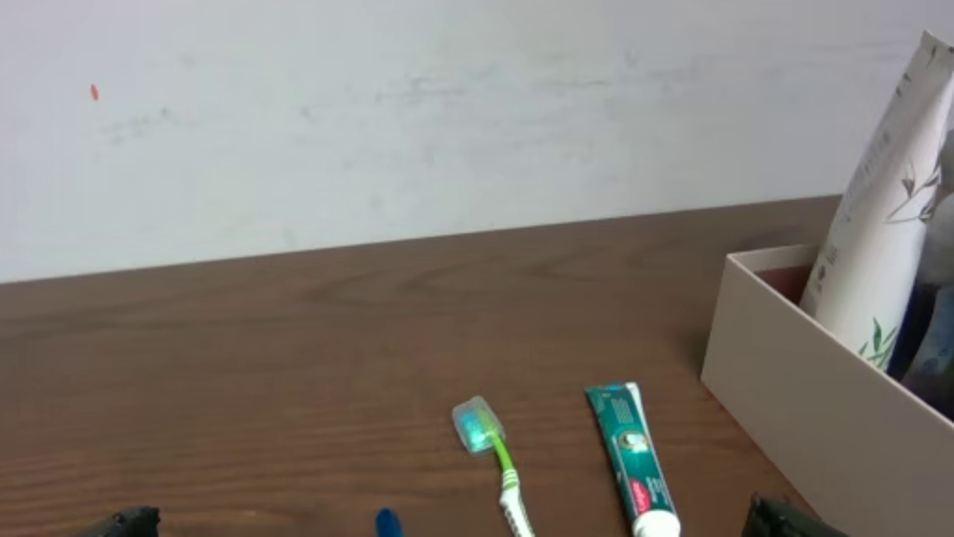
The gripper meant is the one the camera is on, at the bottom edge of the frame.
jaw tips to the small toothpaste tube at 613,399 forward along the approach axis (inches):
9.4
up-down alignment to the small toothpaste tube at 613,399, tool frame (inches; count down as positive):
5.2
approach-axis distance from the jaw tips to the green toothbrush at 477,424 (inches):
9.0
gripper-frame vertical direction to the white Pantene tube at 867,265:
down
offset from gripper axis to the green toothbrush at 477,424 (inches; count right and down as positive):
0.9, 5.6
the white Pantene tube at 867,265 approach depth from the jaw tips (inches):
7.7
